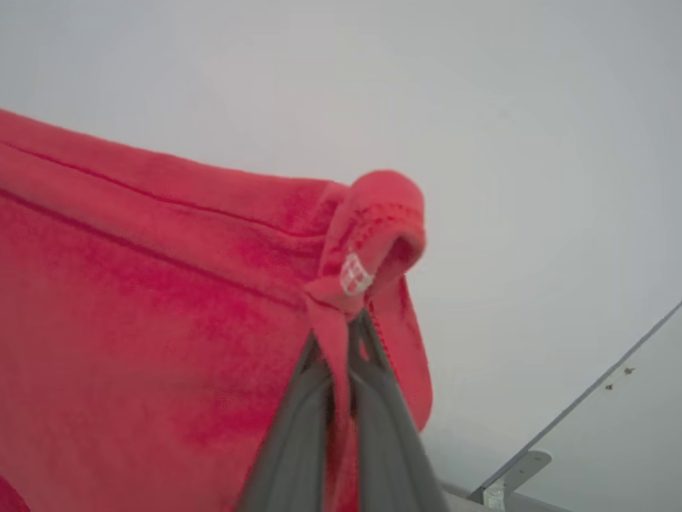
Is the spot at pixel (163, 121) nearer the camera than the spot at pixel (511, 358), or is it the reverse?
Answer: the spot at pixel (163, 121)
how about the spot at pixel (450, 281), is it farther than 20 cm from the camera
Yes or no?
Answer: yes
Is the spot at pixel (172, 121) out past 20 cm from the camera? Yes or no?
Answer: yes
